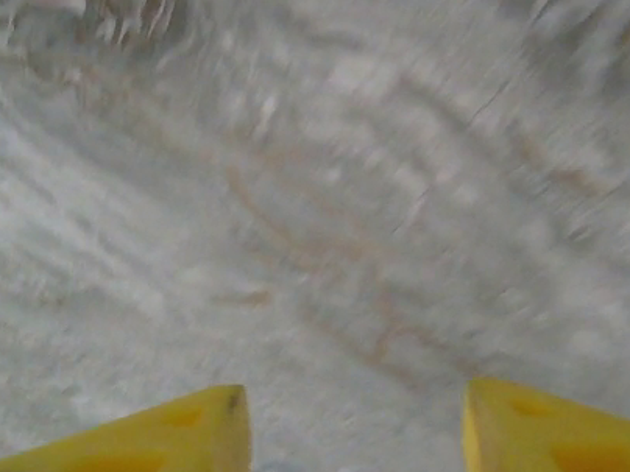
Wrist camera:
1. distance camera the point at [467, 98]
21cm
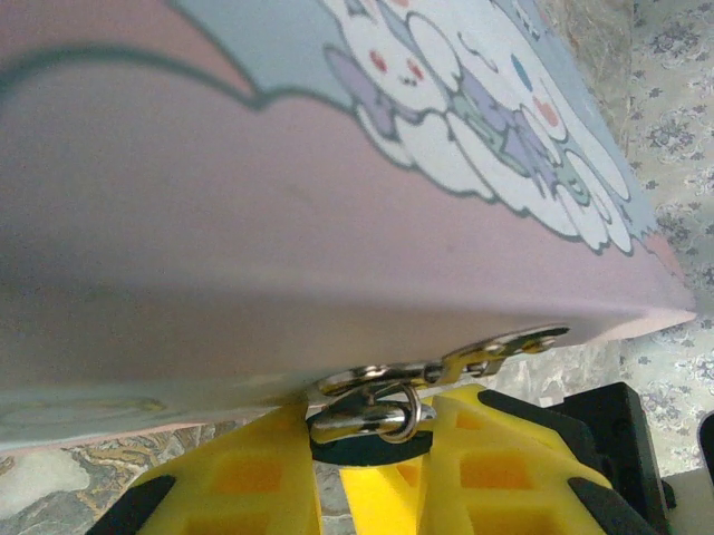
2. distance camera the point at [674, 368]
56cm
